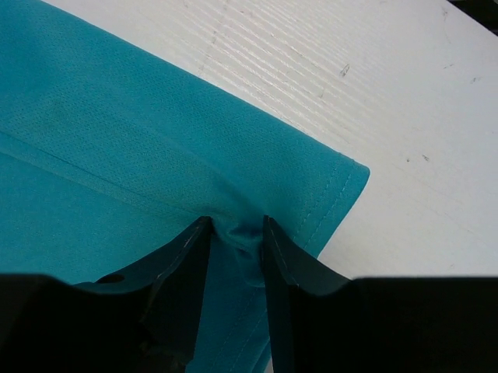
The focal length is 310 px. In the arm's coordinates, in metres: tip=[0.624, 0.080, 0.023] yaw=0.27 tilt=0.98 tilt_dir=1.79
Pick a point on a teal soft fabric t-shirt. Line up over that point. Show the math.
Teal soft fabric t-shirt: pixel (123, 148)
Where the gripper would land: (236, 224)
Offset right in the image ≈ -0.053 m
Offset up in the image ≈ 0.036 m
Image right, in the arm's axes = (cos(yaw), sin(yaw)) = (cos(0.27), sin(0.27)) = (0.964, 0.267)
Image up, in the arm's axes = (-sin(yaw), cos(yaw)) = (-0.267, 0.964)
Move = offset right × image right + offset up × image up = -0.053 × (0.964, 0.267) + 0.036 × (-0.267, 0.964) = (-0.061, 0.021) m
Target = tip + move = (0.624, 0.080) + (-0.061, 0.021) = (0.563, 0.101) m
Distance to move = √((-0.061)² + 0.021²) = 0.065 m
Lined up before the move (within 0.02 m)? 0.065 ≥ 0.02, so no
